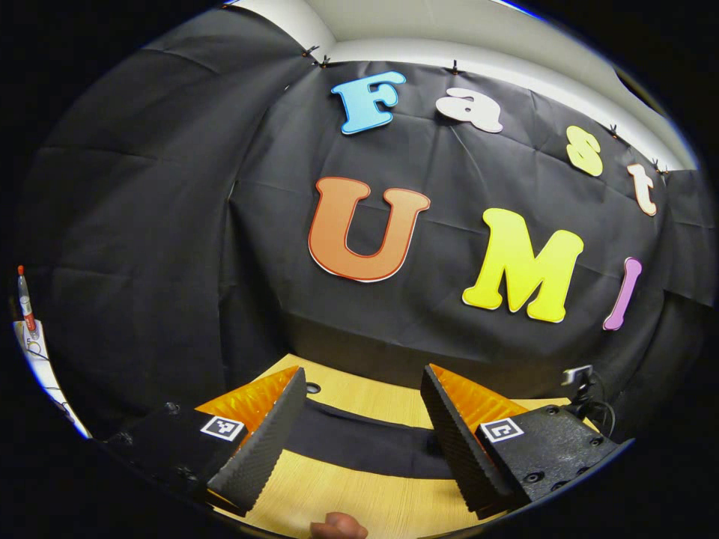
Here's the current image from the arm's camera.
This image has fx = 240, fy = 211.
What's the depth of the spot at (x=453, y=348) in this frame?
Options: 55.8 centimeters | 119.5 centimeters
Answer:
55.8 centimeters
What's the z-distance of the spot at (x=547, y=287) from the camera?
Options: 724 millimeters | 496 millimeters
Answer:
496 millimeters
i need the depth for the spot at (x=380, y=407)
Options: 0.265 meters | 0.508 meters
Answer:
0.508 meters
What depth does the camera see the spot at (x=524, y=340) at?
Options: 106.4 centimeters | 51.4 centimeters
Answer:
51.4 centimeters
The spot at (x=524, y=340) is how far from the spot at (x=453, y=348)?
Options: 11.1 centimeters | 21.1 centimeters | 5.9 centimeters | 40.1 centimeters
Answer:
21.1 centimeters
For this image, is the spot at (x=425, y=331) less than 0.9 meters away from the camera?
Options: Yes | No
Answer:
Yes
